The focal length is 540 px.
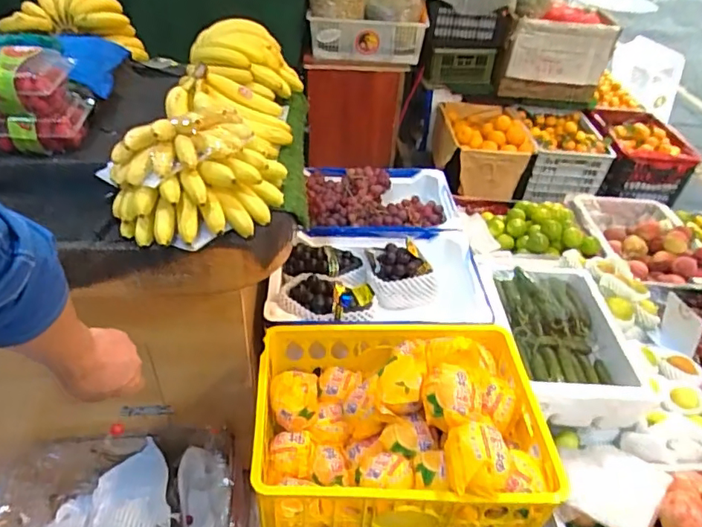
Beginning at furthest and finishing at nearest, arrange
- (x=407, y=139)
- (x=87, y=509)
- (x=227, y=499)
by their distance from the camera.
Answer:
(x=407, y=139), (x=87, y=509), (x=227, y=499)

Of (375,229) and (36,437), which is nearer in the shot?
(36,437)

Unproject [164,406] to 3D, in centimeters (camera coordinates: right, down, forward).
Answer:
(-44.4, 34.0, 127.8)

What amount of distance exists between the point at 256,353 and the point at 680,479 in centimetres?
91.5

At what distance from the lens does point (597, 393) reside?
3.743ft

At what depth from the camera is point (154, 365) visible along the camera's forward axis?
45.96 inches

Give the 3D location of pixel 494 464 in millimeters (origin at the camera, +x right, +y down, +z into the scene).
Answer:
(236, 330, 879)

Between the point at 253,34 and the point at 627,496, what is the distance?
1284 mm

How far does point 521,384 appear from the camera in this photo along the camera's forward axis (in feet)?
3.606

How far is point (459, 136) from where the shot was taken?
2.301 meters

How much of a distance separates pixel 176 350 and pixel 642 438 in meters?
1.034

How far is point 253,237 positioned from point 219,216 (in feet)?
0.225

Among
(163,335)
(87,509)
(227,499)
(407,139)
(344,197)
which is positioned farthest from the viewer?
(407,139)

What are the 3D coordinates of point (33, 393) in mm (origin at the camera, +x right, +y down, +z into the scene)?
(-745, 305, 1259)

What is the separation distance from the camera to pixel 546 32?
83.60 inches

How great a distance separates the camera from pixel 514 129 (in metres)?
2.229

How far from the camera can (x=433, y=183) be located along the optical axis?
183.9 cm

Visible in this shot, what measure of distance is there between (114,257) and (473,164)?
173.2 centimetres

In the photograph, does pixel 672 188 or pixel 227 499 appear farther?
pixel 672 188

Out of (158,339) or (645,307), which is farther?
(645,307)

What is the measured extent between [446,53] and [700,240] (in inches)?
49.24

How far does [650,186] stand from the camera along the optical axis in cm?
233.1

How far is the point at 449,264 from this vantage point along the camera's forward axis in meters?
1.464
